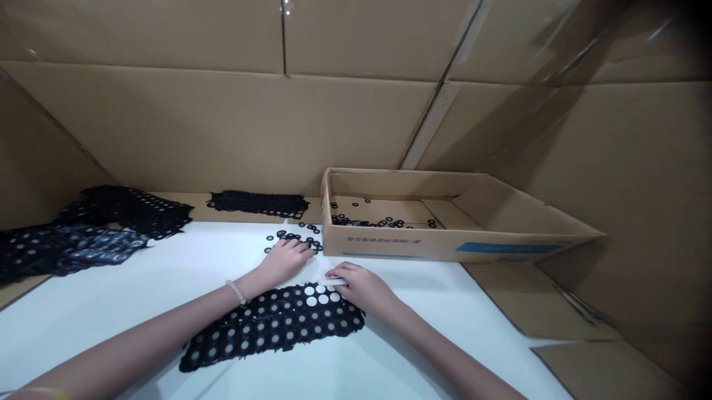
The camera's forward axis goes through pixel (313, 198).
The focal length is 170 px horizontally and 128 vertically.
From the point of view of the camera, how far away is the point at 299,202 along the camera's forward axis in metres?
0.60

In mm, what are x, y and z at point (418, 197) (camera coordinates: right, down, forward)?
(368, -4, 610)

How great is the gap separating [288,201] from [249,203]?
0.428ft

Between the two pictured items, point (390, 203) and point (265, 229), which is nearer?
point (265, 229)

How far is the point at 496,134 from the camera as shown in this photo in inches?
19.18

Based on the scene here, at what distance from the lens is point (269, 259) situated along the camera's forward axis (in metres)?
0.34

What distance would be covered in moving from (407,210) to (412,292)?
32.6cm

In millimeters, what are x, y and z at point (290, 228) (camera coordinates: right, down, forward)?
(-65, 111, 494)

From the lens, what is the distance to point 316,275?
14.43 inches

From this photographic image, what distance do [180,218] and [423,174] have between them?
74.9cm

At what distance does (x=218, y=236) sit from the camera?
1.489 feet

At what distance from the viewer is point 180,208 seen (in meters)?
0.51

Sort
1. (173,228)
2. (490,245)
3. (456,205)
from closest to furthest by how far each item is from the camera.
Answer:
1. (490,245)
2. (173,228)
3. (456,205)

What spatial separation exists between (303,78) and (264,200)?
44.8cm

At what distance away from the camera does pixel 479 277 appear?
0.37 metres

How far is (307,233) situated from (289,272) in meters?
0.16

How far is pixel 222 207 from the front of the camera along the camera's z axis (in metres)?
0.57

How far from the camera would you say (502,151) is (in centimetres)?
50.6

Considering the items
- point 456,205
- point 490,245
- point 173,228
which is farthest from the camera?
point 456,205

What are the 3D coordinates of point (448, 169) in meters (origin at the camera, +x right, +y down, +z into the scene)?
(0.455, -0.130, 0.588)

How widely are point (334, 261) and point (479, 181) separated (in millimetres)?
559

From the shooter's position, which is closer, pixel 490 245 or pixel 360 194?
pixel 490 245

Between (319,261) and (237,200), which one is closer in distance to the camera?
(319,261)
